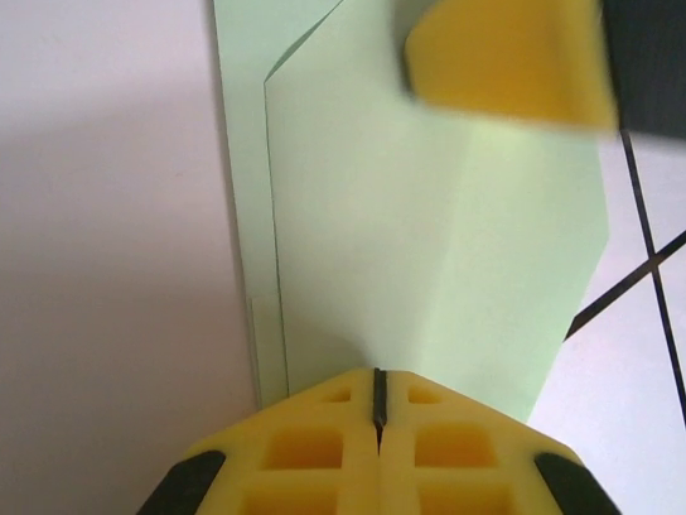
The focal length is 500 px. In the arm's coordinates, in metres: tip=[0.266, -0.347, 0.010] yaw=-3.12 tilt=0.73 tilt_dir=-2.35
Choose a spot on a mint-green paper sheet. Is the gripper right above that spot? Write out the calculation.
Mint-green paper sheet: pixel (440, 234)
Where the gripper would land: (368, 391)
Offset right in the picture ≈ 0.017 m
Offset up in the picture ≈ 0.031 m
Picture right, in the arm's axes = (cos(yaw), sin(yaw)) = (cos(-3.12), sin(-3.12)) = (-1.000, -0.022)
Picture up, in the arm's axes = (-sin(yaw), cos(yaw)) = (0.022, -1.000)
Move = offset right × picture right + offset up × picture up = 0.017 × (-1.000, -0.022) + 0.031 × (0.022, -1.000) = (-0.016, -0.031) m
New position = tip + move = (0.266, -0.347) + (-0.016, -0.031) = (0.250, -0.378) m
Distance to move = √((-0.016)² + (-0.031)²) = 0.035 m
Lined up (within 0.02 m)? 0.035 ≥ 0.02, so no
